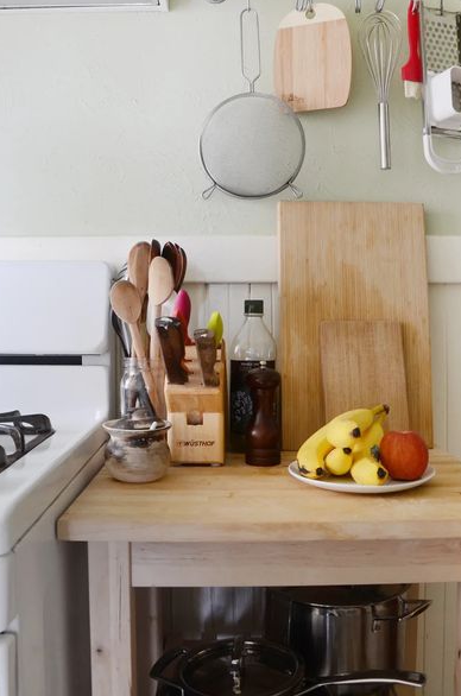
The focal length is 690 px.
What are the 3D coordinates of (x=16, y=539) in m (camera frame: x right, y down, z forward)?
(-0.25, 0.22, 0.82)

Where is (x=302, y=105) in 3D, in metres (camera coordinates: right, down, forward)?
(0.15, -0.51, 1.43)

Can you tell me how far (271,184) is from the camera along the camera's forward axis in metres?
1.43

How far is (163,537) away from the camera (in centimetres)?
97

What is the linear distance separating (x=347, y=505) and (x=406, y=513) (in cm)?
9

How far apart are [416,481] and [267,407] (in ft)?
0.99

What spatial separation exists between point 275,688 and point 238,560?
22 centimetres

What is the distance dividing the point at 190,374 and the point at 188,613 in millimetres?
571

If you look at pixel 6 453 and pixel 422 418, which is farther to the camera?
pixel 422 418

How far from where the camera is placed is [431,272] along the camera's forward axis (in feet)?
4.81

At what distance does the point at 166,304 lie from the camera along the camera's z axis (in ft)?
4.76

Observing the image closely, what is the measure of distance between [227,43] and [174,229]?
16.3 inches

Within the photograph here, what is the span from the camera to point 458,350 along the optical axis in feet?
4.90

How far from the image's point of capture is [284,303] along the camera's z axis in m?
1.43

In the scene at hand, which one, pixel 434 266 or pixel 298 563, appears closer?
pixel 298 563

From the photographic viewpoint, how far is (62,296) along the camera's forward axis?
1.41 m

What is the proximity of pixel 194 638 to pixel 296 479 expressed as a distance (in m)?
0.55

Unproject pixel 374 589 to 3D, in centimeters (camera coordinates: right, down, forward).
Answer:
(27, 45, 130)

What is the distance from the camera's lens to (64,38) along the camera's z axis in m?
1.45

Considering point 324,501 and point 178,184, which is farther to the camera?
point 178,184

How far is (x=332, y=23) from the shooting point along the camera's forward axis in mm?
1410
